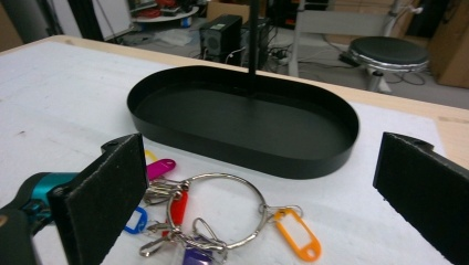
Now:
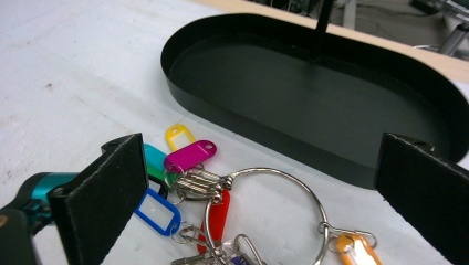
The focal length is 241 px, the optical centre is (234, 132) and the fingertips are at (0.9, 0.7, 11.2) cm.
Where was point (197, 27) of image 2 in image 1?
[157, 77]
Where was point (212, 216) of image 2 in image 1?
[173, 208]
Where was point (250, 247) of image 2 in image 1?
[204, 225]
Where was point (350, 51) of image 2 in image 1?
[276, 86]
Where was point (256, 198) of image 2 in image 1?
[210, 196]
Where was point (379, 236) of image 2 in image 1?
[306, 209]
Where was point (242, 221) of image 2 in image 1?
[200, 214]
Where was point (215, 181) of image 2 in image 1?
[175, 185]
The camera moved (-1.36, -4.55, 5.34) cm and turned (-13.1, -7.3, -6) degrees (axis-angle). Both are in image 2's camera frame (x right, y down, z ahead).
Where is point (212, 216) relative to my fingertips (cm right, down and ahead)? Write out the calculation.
Same point in image 1: (173, 208)
Lens distortion: small
Without the rotation = (173, 208) rotated by (13.1, 7.3, 6) degrees = (202, 145)
Parallax in y = 145 - 216 = -71 px
Pixels from centre = 145 - 132 = 13 px
Depth = (focal length * move down - pixels from centre * move ahead) / parallax = (241 * (-4.55) - 13 * 5.34) / (-71) = (-1096.55 - 69.42) / (-71) = -1165.97 / (-71) = 16.4 cm
Right of the camera = (x - centre x) * depth / focal length = (212 - 234) * 16.4 / 241 = -1.5 cm
Down from the camera = (y - centre y) * depth / focal length = (216 - 132) * 16.4 / 241 = 5.7 cm
Offset = (right, down, depth) - fingertips = (-1.5, 5.7, 16.4) - (0.9, 0.7, 11.2) = (-2.4, 5.0, 5.2) cm
Is that point where the fingertips would close? no
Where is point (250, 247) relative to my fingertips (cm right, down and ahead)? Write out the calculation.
Same point in image 1: (204, 225)
Lens distortion: small
Without the rotation = (204, 225) rotated by (13.1, 7.3, 6) degrees = (230, 164)
Parallax in y = 164 - 247 = -83 px
Pixels from centre = 164 - 132 = 32 px
Depth = (focal length * move down - pixels from centre * move ahead) / parallax = (241 * (-4.55) - 32 * 5.34) / (-83) = (-1096.55 - 170.88) / (-83) = -1267.43 / (-83) = 15.3 cm
Right of the camera = (x - centre x) * depth / focal length = (250 - 234) * 15.3 / 241 = 1.0 cm
Down from the camera = (y - centre y) * depth / focal length = (247 - 132) * 15.3 / 241 = 7.3 cm
Offset = (right, down, depth) - fingertips = (1.0, 7.3, 15.3) - (0.9, 0.7, 11.2) = (0.1, 6.6, 4.1) cm
Is that point where the fingertips would close? no
